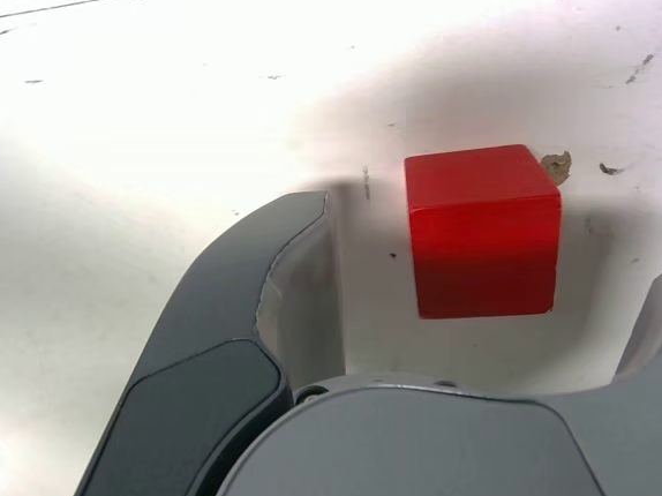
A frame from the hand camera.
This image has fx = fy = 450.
[INFO] point (40,24) z-depth (centimetres): 14.6
[INFO] point (577,352) vs the red cube located at (483,231) nearer: red cube located at (483,231)
[INFO] estimated depth of point (104,267) (centimetres): 19.6
[INFO] farther from viewpoint point (476,282) vs point (136,262): point (136,262)
[INFO] range to point (538,133) (centimetres): 14.7
